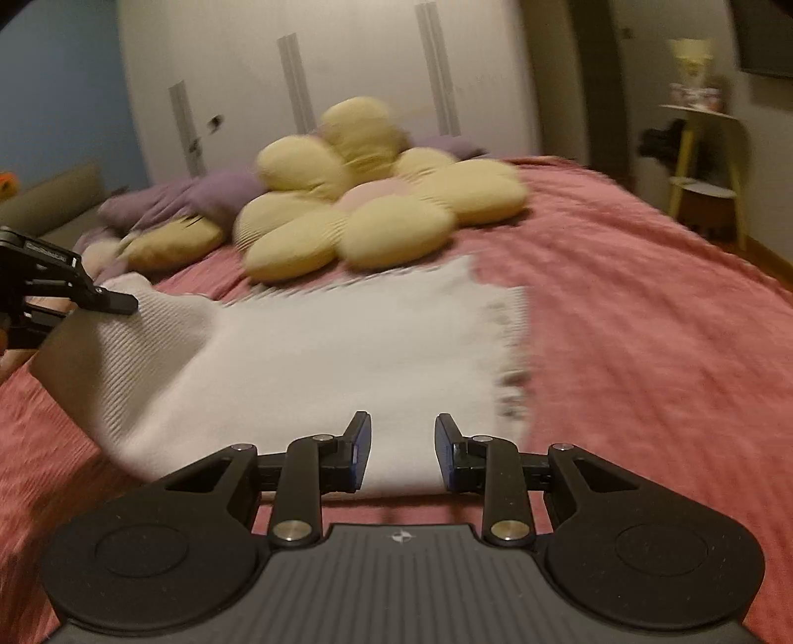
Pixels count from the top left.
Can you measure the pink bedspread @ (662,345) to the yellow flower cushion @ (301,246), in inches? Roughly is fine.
17

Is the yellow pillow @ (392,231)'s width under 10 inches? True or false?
true

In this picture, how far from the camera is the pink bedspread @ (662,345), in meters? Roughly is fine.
0.22

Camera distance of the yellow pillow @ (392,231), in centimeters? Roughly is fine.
43

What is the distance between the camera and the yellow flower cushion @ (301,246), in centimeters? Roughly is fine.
47

